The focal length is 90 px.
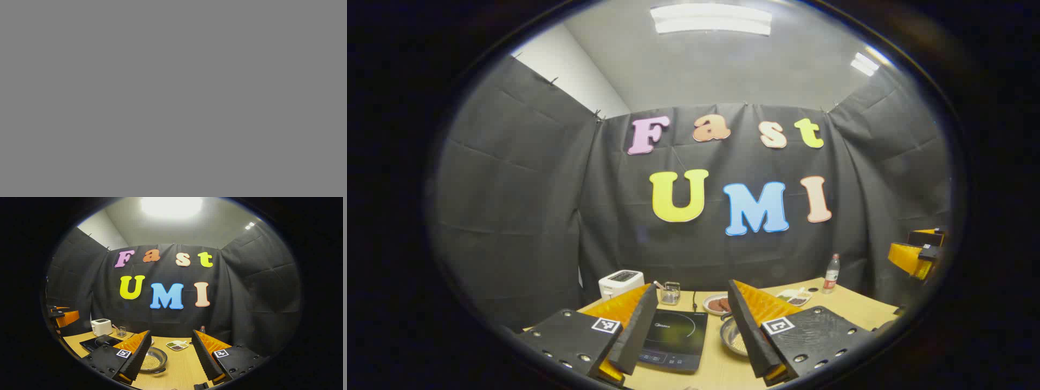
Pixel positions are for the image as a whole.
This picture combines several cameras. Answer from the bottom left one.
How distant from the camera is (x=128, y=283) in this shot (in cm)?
95.7

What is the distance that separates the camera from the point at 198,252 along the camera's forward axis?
1065 mm

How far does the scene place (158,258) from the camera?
3.419ft

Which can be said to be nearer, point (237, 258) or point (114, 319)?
point (237, 258)

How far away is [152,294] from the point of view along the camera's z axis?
94.2 centimetres

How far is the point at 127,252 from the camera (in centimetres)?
106.6

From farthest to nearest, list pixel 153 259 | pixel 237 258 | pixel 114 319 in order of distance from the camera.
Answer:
pixel 153 259 > pixel 114 319 > pixel 237 258

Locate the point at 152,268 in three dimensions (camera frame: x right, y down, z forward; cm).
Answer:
(-24.7, -38.4, 100.7)

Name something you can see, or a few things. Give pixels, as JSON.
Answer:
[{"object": "wooden table", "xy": [184, 363]}, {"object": "pot", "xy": [154, 360]}]

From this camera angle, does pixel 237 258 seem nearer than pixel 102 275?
Yes

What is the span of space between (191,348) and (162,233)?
114.47 inches

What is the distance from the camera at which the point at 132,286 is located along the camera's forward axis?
957 mm

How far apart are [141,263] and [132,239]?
2.079 metres

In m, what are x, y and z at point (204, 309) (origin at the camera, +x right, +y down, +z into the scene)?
(0.360, 0.178, 0.895)

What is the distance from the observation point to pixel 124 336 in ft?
2.255

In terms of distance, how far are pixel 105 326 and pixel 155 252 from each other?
1193 mm

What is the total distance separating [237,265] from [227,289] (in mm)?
348

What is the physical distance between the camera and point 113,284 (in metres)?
0.951
